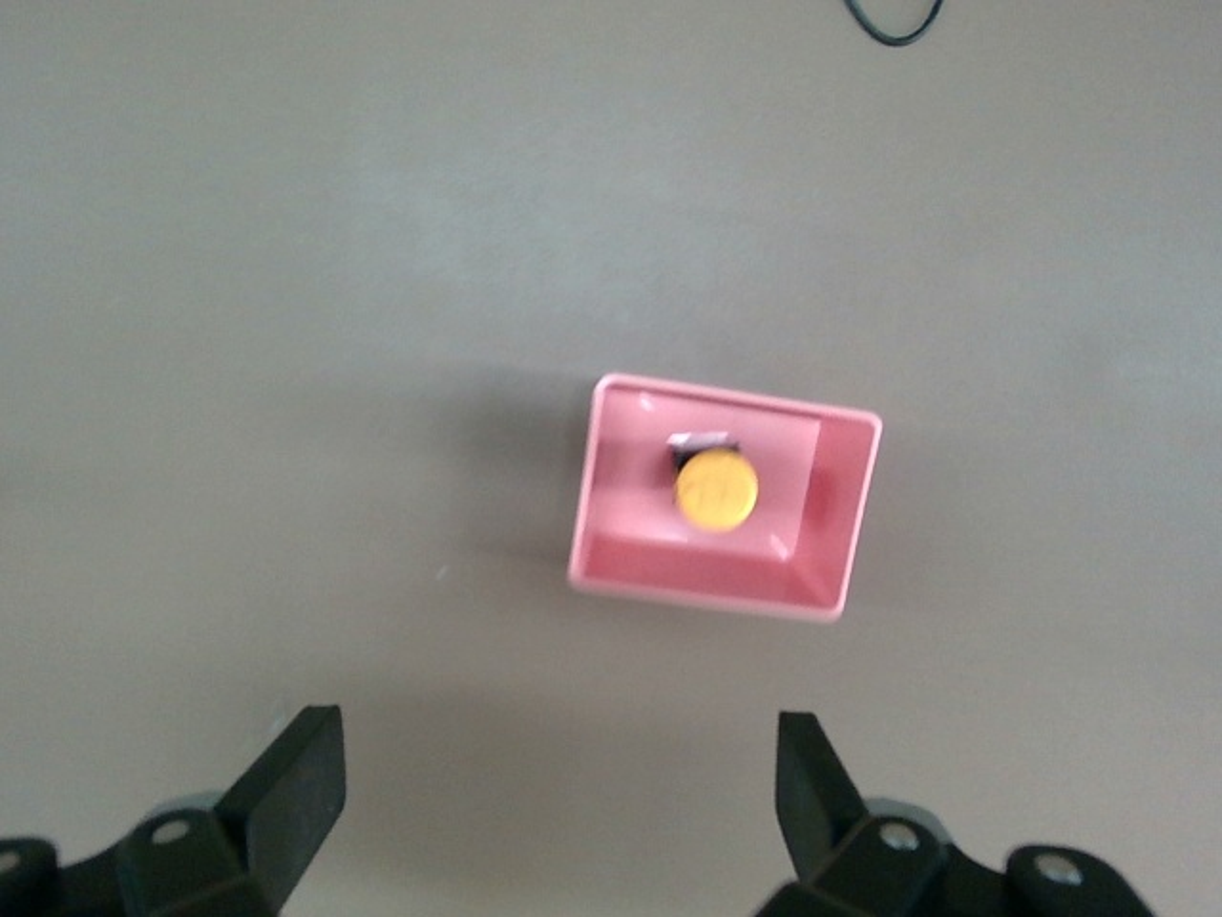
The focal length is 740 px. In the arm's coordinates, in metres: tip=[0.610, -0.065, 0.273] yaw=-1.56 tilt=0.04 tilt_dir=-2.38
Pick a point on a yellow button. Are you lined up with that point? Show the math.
Yellow button: pixel (715, 486)
Spot straight below the gripper: (577, 518)
Error right in the image ≈ 0.067 m
Error up in the image ≈ 0.018 m
Image right, in the arm's axes = (cos(yaw), sin(yaw)) = (cos(-1.56), sin(-1.56)) = (0.011, -1.000)
Image up, in the arm's axes = (-sin(yaw), cos(yaw)) = (1.000, 0.011)
Move = error right * image right + error up * image up = 0.067 * (0.011, -1.000) + 0.018 * (1.000, 0.011) = (0.019, -0.067) m
New position = tip + move = (0.610, -0.065) + (0.019, -0.067) = (0.629, -0.132) m
Length of the move = sqrt(0.019^2 + (-0.067)^2) = 0.070 m
Lined up (within 0.02 m)? 0.070 >= 0.02, so no
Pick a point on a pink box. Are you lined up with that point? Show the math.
Pink box: pixel (783, 564)
Spot straight below the gripper: (577, 518)
Error right in the image ≈ 0.123 m
Error up in the image ≈ -0.045 m
Image right, in the arm's axes = (cos(yaw), sin(yaw)) = (cos(-1.56), sin(-1.56)) = (0.011, -1.000)
Image up, in the arm's axes = (-sin(yaw), cos(yaw)) = (1.000, 0.011)
Move = error right * image right + error up * image up = 0.123 * (0.011, -1.000) + (-0.045) * (1.000, 0.011) = (-0.044, -0.123) m
New position = tip + move = (0.610, -0.065) + (-0.044, -0.123) = (0.566, -0.188) m
Length of the move = sqrt((-0.044)^2 + (-0.123)^2) = 0.131 m
Lined up (within 0.02 m)? 0.131 >= 0.02, so no
